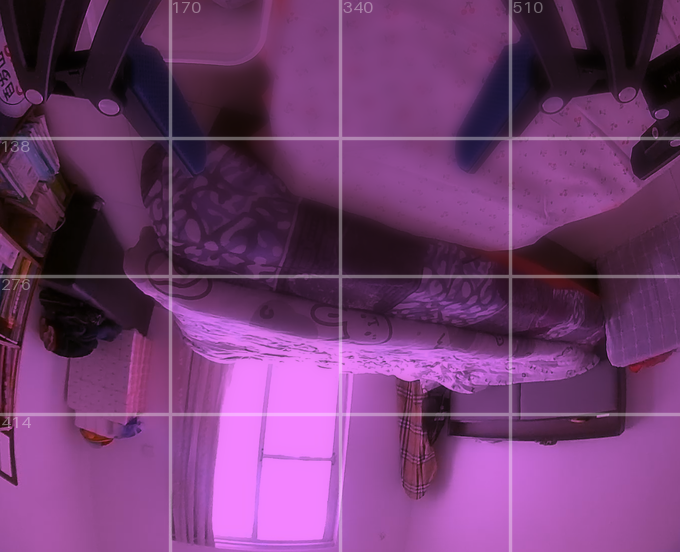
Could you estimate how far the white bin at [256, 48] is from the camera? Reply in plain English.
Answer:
Looking through the camera, the white bin at [256, 48] is about 244 millimetres away.
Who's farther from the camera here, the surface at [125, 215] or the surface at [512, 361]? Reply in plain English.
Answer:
As for the surface at [125, 215] and the surface at [512, 361], the farther away is the surface at [512, 361].
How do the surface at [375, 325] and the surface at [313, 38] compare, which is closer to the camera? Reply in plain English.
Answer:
Of the surface at [313, 38] and the surface at [375, 325], the one nearer the lens is the surface at [313, 38].
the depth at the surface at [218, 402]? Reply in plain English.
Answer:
In camera coordinates, the surface at [218, 402] has a depth of 2135 millimetres.
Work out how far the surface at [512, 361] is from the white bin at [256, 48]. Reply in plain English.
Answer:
Straight-line distance, the surface at [512, 361] to the white bin at [256, 48]: 1698 millimetres.
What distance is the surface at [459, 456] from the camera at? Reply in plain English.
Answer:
The camera's distance to the surface at [459, 456] comes out to 2143 millimetres.
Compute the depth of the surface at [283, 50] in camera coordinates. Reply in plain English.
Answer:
From where the picture was taken, the surface at [283, 50] is about 246 millimetres away.
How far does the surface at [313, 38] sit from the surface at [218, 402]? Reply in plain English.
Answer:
The actual distance between the surface at [218, 402] and the surface at [313, 38] is close to 2434 millimetres.
